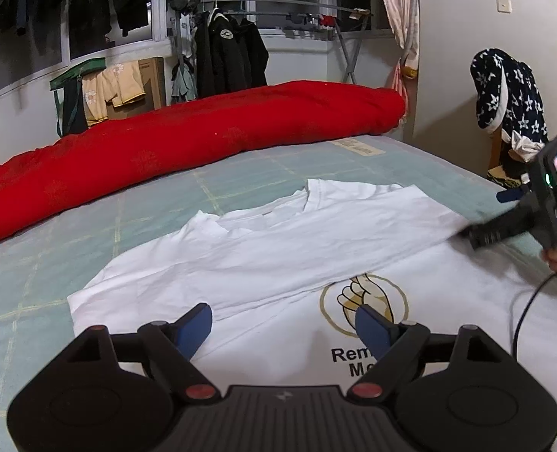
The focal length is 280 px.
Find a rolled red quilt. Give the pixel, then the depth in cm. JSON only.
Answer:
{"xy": [181, 145], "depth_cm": 52.9}

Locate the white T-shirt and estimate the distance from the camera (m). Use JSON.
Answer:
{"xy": [287, 259], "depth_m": 0.283}

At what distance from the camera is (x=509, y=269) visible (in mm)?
251

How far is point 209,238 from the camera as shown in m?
0.328

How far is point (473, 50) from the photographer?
1070mm

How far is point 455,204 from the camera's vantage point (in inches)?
15.88

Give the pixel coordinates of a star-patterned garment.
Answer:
[511, 99]

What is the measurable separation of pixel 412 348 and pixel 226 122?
585mm

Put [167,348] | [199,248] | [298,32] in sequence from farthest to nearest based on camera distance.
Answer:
[298,32] → [199,248] → [167,348]

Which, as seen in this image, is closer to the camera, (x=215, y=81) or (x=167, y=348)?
(x=167, y=348)

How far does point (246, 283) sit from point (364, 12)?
2.238 meters

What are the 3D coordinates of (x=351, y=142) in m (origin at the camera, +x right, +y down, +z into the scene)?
(0.188, -0.219, 0.703)

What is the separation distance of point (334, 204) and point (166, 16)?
7.380 feet

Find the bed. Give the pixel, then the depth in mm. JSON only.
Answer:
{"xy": [154, 198], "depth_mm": 456}

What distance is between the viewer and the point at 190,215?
393 mm

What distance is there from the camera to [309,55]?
7.528 feet

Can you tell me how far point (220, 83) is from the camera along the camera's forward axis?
126.5cm

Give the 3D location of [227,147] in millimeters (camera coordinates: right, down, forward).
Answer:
(-107, -167, 581)

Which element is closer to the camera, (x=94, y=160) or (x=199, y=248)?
(x=199, y=248)

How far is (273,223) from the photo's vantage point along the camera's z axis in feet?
1.146

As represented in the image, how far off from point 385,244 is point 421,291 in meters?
0.074
